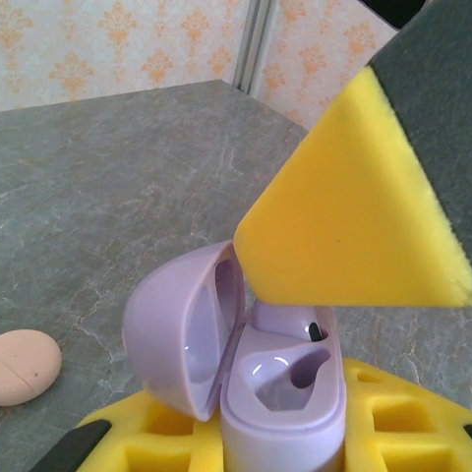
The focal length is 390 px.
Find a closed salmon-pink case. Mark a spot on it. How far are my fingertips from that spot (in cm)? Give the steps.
Where the fingertips would meet: at (285, 380), depth ~ 9.4 cm
Closed salmon-pink case: at (14, 367), depth ~ 23.7 cm
Ahead = object depth - fingertip depth = 23.7 - 9.4 = 14.3 cm
Right of the fingertips ~ -16.6 cm
Down from the fingertips ~ 4.6 cm
Straight-line distance = sqrt(ahead**2 + right**2 + down**2) = sqrt(14.3**2 + (-16.6)**2 + 4.6**2) = 22.4 cm
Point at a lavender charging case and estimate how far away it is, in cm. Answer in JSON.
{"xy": [285, 418], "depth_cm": 5.6}
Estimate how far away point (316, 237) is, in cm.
6.2
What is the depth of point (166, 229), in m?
0.397
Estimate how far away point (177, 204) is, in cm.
43.2
